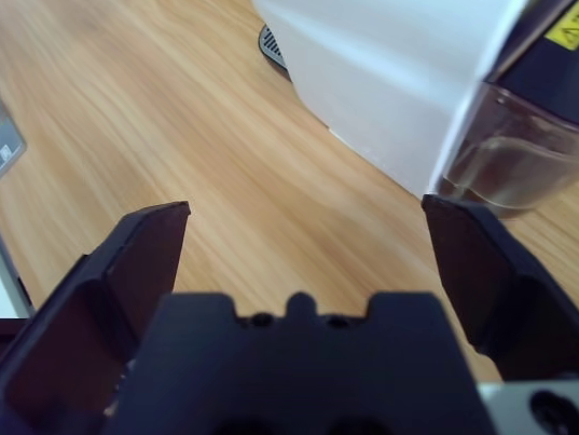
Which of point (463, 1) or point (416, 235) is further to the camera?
point (416, 235)

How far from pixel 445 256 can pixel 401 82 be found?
0.366 feet

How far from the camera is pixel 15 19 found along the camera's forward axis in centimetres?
55.9

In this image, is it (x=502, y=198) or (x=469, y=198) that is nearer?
(x=502, y=198)

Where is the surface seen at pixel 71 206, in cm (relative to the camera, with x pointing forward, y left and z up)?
(40.4, 26.9, 1.3)

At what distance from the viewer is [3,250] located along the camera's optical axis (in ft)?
1.377

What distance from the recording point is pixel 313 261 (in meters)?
0.304

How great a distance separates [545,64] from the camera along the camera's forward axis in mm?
128

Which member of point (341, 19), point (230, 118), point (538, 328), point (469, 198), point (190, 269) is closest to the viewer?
point (538, 328)

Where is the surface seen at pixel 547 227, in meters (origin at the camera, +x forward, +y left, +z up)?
(0.258, -0.214, -0.008)

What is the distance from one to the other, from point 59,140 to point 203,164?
230 millimetres

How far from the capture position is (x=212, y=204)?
35.0 centimetres

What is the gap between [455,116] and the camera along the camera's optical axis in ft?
0.525

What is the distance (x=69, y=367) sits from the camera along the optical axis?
68 mm

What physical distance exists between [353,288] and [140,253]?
0.747ft

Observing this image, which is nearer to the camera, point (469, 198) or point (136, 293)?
point (136, 293)

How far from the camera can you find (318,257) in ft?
0.998

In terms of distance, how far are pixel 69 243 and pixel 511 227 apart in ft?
1.535

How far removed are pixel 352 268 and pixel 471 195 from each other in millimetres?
117

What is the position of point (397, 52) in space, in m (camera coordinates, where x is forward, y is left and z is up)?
(0.161, -0.055, 0.084)

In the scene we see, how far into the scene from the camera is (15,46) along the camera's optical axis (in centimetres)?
53.4

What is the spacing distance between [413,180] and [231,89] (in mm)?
244

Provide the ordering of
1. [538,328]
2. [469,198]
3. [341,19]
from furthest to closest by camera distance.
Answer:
[469,198] > [341,19] > [538,328]
